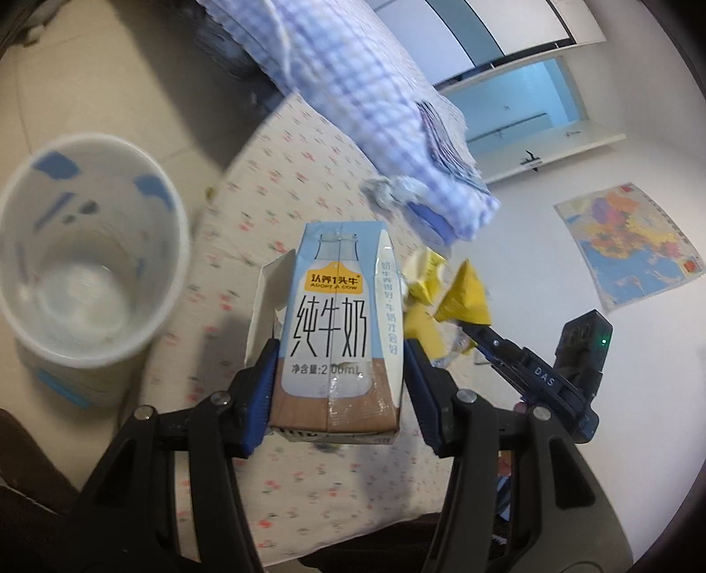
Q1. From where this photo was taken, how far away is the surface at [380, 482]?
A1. Maybe 10.8 in.

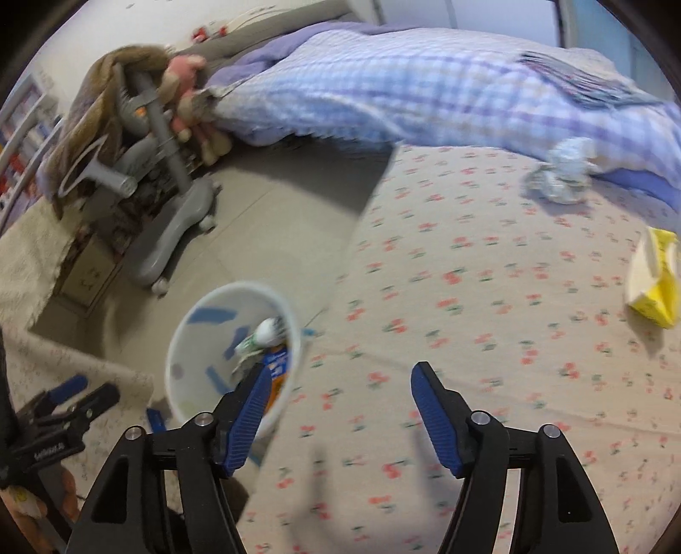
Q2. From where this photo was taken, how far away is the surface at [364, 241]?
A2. Maybe 10.5 in.

